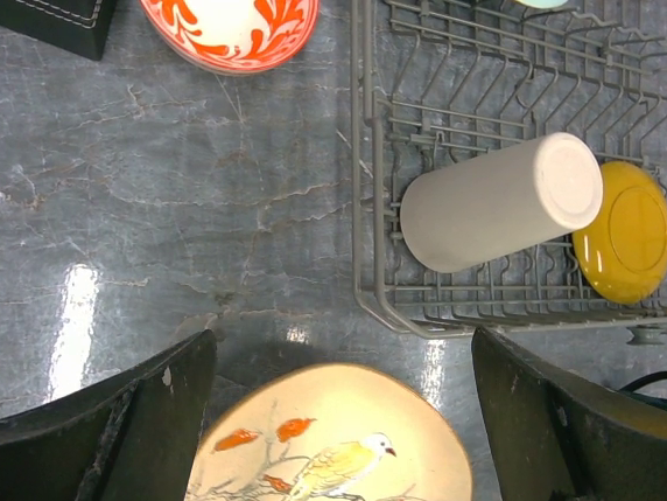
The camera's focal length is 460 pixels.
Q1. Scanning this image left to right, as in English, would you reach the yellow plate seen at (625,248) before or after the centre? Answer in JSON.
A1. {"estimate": "after"}

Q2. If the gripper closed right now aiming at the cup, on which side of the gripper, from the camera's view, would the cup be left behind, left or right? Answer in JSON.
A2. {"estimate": "right"}

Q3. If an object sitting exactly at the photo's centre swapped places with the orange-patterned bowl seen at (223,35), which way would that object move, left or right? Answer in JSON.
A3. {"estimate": "left"}

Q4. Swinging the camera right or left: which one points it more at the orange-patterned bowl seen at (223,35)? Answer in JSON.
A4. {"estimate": "left"}

